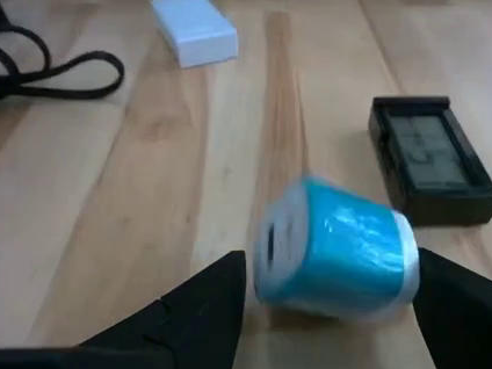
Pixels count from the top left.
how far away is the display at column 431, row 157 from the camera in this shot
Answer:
approximately 14.4 cm
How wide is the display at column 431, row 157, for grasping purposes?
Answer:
approximately 3.7 cm
